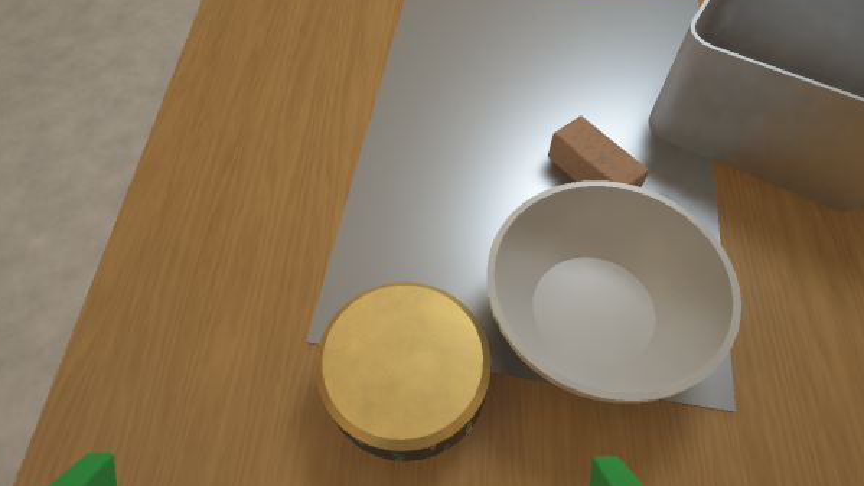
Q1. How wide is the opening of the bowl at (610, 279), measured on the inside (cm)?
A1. 11.2

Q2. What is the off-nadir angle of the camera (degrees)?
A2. 31

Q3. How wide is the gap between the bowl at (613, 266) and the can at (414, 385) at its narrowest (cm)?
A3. 0.8

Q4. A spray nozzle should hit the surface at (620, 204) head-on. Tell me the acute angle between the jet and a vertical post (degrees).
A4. 70

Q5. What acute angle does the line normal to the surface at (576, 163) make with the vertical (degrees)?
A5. 89

